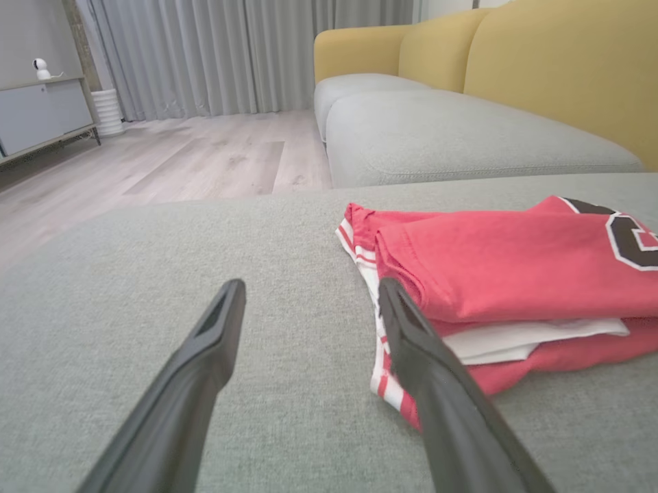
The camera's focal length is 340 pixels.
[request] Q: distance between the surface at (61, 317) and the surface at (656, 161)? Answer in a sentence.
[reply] Between the surface at (61, 317) and the surface at (656, 161), the distance is 98.0 centimeters.
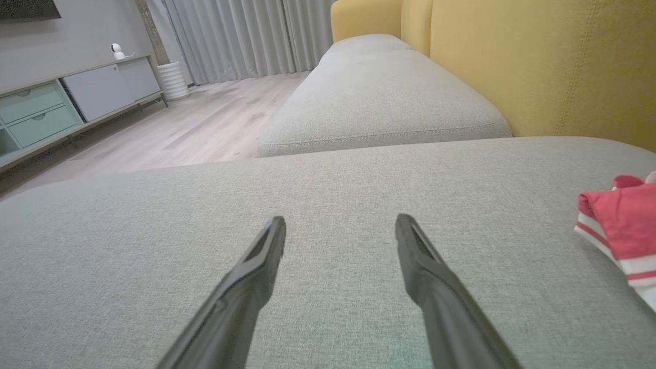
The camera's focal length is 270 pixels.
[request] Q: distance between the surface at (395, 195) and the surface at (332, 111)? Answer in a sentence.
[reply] Between the surface at (395, 195) and the surface at (332, 111), the distance is 40.7 centimeters.
